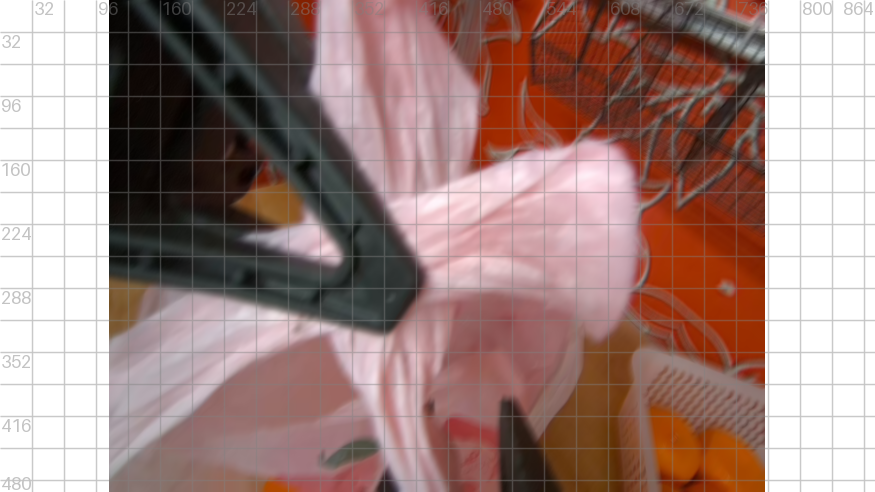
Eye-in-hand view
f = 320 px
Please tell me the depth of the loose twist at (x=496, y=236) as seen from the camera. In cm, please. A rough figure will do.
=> roughly 6 cm
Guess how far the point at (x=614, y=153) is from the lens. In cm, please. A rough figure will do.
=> roughly 6 cm
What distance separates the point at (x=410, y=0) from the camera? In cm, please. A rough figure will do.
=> roughly 7 cm
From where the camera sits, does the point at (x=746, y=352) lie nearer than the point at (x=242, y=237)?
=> no
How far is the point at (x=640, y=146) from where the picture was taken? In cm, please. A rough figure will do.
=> roughly 47 cm
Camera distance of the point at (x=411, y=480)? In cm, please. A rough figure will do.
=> roughly 7 cm
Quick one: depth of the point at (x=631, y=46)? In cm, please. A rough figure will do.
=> roughly 44 cm
